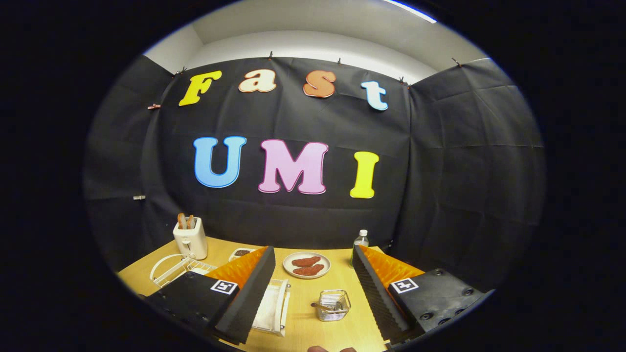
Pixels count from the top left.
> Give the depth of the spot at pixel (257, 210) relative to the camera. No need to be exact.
It's 30 in away.
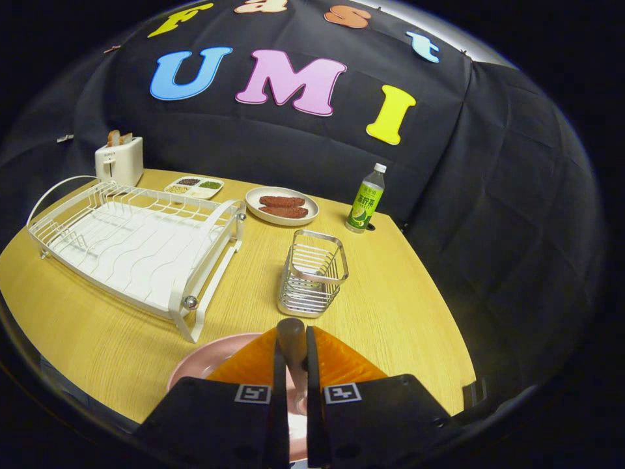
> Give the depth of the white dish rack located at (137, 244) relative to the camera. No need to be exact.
It's 12 in away.
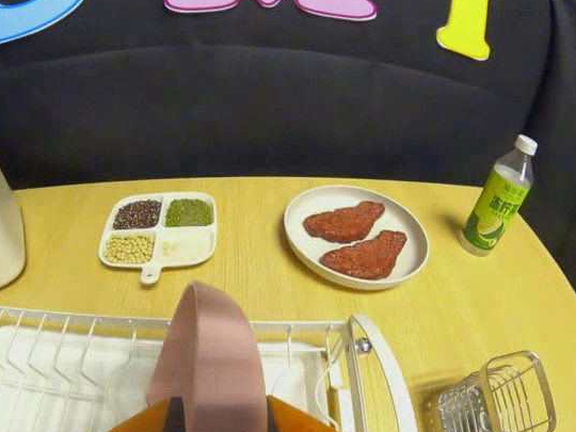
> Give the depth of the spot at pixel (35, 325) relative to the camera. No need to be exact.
It's 11 in away.
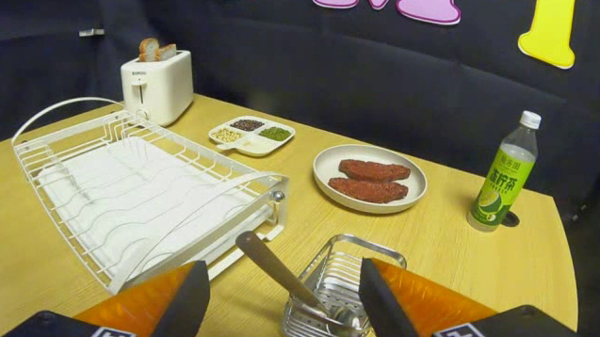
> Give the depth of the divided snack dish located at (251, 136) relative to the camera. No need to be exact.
It's 24 in away.
